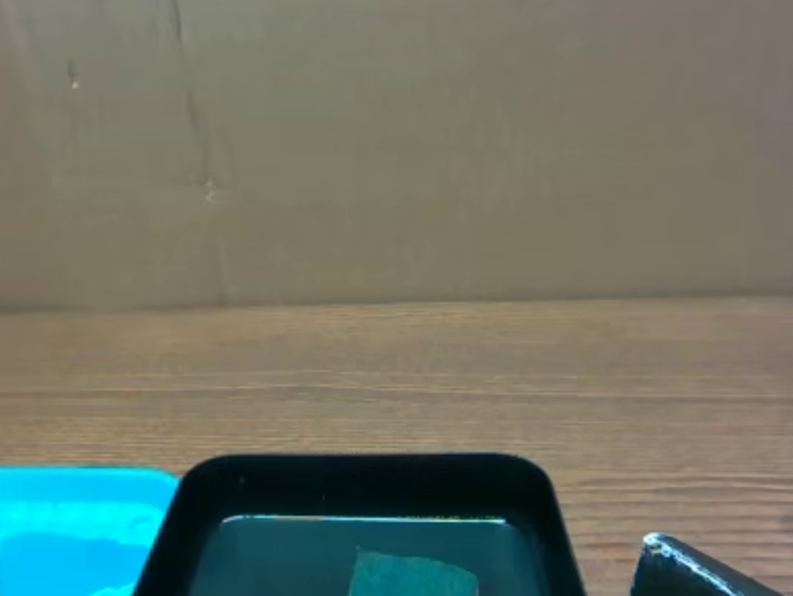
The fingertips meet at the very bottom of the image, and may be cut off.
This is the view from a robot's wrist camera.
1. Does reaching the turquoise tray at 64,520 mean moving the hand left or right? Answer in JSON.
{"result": "left"}
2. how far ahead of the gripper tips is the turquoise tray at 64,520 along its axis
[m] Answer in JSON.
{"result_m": 0.231}
